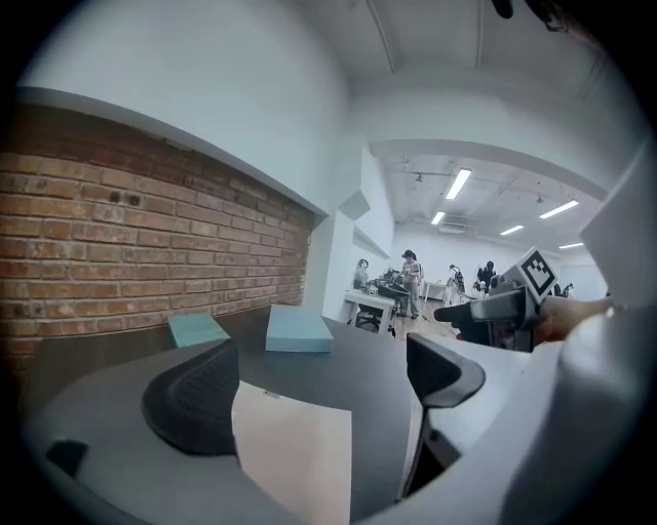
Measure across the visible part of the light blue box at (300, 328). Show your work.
Actual size ≈ 22.8 cm
Endpoints: (268, 327), (329, 330)
Size in pixels = sqrt((329 - 268)^2 + (330 - 327)^2) = 61 px
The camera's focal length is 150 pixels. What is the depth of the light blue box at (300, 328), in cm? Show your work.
Depth = focal length * actual size / size in pixels = 150 * 22.8 / 61 = 56.1 cm
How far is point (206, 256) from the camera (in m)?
0.552
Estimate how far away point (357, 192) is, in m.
1.033
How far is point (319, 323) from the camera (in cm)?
63.1
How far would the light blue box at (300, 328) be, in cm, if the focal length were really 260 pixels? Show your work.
Depth = focal length * actual size / size in pixels = 260 * 22.8 / 61 = 97.2 cm
